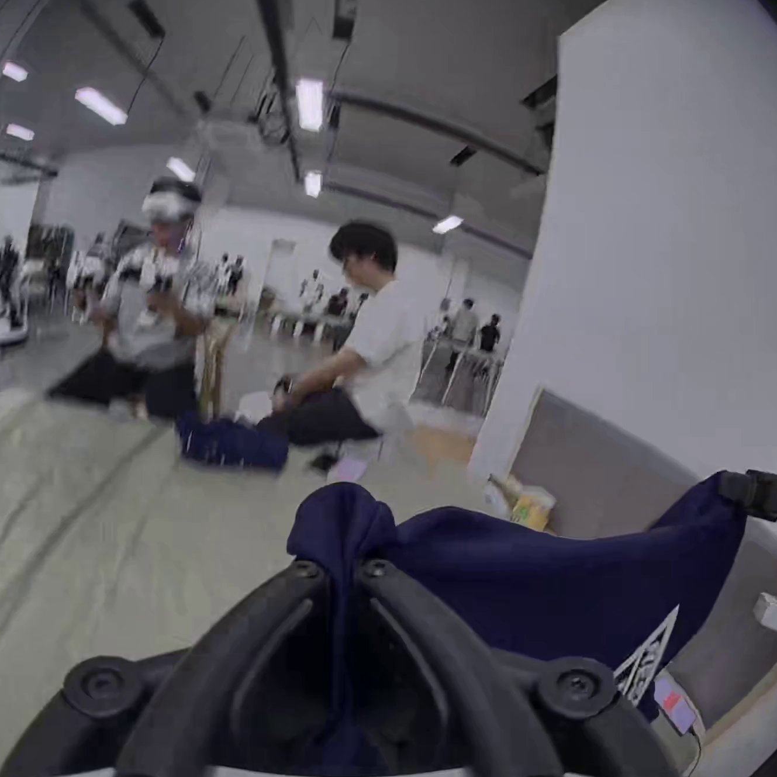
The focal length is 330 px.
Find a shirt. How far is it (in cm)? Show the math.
Pixel: (386, 336)
Endpoints: (359, 413), (409, 294)
Apparent size = √((409 - 359)² + (413 - 294)²) = 129 px
True size ≈ 46.2 cm
Depth = focal length × true size / apparent size = 330 × 46.2 / 129 = 118.2 cm
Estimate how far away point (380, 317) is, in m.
1.094
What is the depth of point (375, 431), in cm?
122.2
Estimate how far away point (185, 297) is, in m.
1.149
